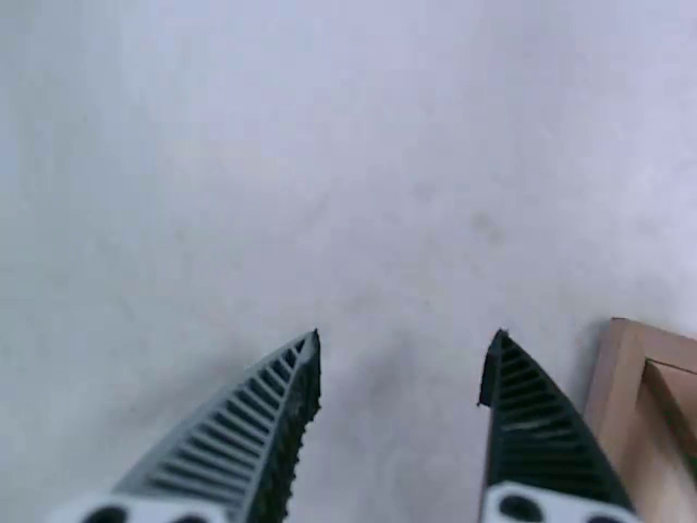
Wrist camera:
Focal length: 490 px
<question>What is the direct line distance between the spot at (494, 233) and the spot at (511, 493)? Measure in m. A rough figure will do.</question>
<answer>0.08</answer>
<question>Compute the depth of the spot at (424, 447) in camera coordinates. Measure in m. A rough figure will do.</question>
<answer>0.14</answer>
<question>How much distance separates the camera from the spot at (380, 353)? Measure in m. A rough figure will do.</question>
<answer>0.13</answer>
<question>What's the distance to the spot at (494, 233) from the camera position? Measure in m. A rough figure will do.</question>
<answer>0.14</answer>
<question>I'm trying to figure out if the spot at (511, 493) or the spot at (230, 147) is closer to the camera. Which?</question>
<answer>spot at (511, 493)</answer>
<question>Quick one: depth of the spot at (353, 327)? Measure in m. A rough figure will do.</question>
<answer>0.13</answer>
